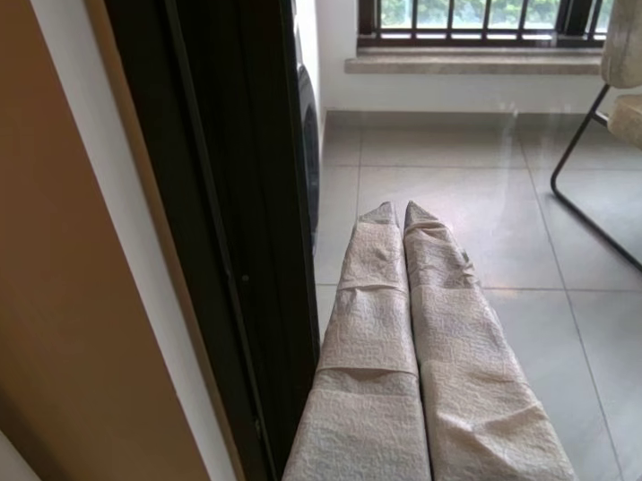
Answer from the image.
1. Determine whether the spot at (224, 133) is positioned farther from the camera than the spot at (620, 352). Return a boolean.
false
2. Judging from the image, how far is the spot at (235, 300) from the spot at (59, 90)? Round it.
31 cm
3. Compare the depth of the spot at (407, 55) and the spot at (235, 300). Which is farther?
the spot at (407, 55)
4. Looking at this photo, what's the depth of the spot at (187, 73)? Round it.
44 cm
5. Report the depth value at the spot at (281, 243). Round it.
61 cm
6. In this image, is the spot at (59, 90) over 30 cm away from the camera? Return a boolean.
true
